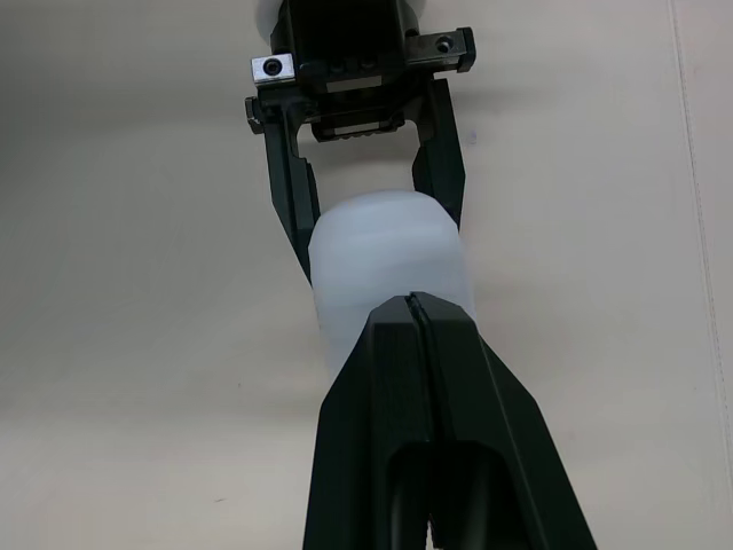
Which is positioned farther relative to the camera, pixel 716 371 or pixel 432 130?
pixel 716 371

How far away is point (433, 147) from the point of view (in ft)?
0.499

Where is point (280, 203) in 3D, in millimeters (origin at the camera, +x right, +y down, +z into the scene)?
(-30, -24, 149)

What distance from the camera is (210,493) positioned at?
20.3 cm

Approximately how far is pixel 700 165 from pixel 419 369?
251mm

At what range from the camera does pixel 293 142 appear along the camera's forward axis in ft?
0.512

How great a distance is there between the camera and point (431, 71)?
151 mm

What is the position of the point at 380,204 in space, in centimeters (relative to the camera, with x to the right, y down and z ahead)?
(0.3, -1.9, 11.7)

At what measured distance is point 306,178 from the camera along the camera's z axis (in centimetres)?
15.0

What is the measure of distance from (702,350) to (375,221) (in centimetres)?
20.7

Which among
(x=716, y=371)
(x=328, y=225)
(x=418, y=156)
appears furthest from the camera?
(x=716, y=371)

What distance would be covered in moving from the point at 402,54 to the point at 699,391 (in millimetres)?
219

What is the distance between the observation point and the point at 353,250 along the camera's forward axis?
11.1 centimetres

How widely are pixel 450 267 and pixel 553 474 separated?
62mm

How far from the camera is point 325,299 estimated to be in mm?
112

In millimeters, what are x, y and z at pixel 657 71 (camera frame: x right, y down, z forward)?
(158, -112, 241)

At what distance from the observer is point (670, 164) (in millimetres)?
235

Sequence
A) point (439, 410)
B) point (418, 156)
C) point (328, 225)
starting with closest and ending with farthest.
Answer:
point (439, 410) → point (328, 225) → point (418, 156)

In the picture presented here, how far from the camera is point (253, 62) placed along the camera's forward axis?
0.463 feet

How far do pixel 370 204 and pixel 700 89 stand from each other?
0.770 ft

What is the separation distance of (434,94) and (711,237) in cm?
17.8

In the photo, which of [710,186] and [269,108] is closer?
[269,108]

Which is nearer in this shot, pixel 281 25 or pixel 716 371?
pixel 281 25
